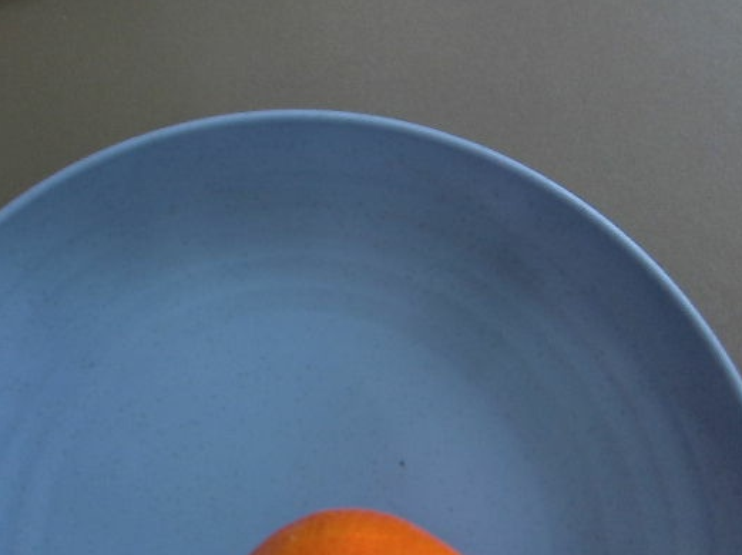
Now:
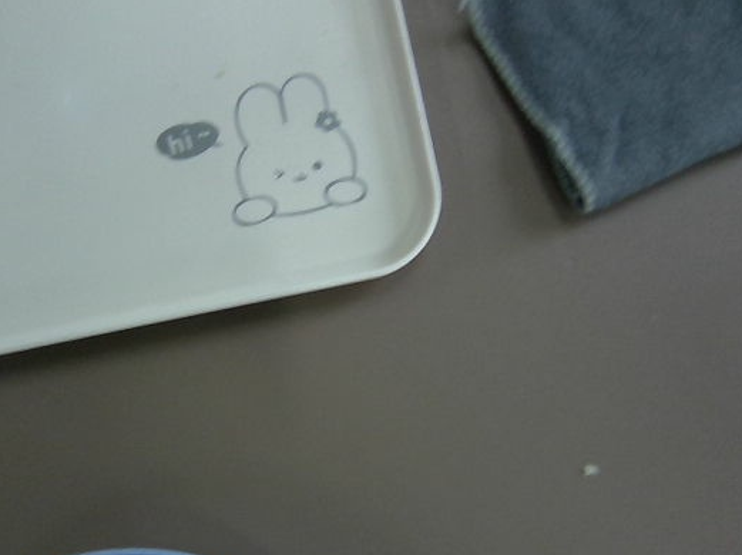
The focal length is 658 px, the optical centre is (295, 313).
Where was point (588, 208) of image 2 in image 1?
out of view
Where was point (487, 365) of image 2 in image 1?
out of view
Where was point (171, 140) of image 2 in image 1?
out of view
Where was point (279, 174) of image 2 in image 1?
out of view
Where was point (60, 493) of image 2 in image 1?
[105, 133]
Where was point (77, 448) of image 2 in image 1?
[122, 72]
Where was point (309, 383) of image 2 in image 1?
out of view
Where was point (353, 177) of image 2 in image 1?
out of view
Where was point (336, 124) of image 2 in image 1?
out of view
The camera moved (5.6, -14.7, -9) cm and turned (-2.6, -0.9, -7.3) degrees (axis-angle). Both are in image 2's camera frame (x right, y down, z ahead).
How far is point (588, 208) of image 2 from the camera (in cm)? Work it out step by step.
Same point in image 1: out of view, so can't triangulate
Depth ≈ 28.4 cm
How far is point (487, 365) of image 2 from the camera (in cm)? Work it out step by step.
Same point in image 1: out of view, so can't triangulate
Depth ≈ 28.8 cm
